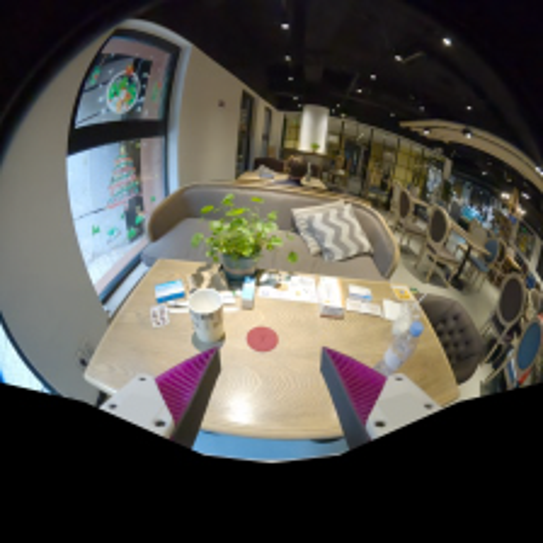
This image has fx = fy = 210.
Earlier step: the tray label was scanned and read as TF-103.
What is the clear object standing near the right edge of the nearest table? A plastic bottle
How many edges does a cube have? A cube has twelve edges.
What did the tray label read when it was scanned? The tray label read TF-103.
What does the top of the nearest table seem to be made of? Light wood
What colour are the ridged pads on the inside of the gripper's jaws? The ridged pads are purple.
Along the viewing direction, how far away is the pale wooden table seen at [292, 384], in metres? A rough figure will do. 0.5 m
